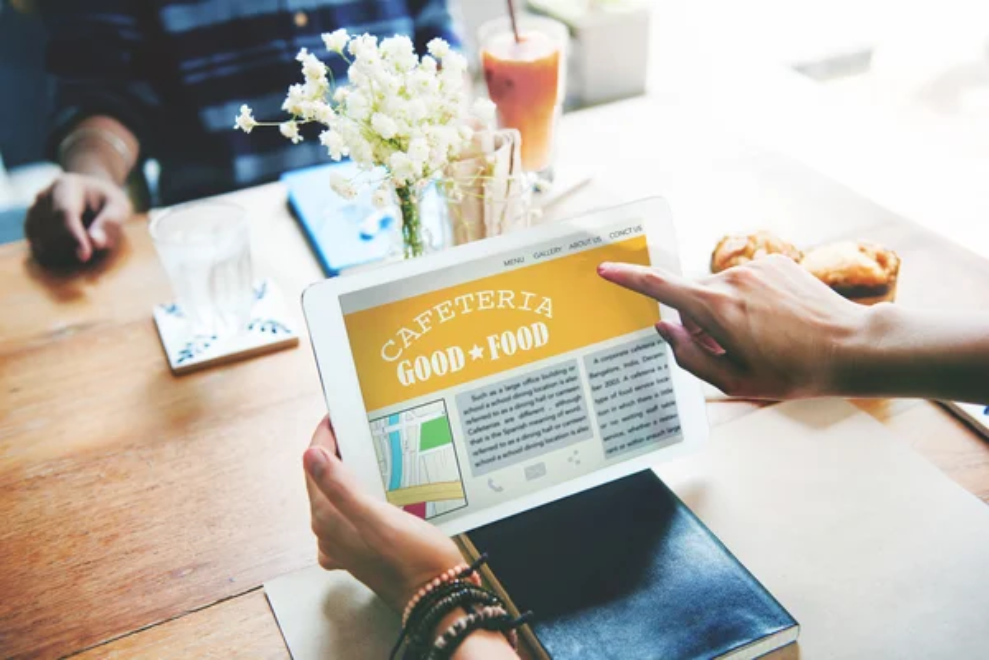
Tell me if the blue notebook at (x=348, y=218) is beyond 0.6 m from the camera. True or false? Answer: true
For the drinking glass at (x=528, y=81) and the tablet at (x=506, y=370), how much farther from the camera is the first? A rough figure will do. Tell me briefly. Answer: 0.26 m more distance.
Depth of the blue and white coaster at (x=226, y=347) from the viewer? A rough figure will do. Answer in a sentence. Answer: It's about 0.97 m away.
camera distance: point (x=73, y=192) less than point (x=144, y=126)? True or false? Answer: true
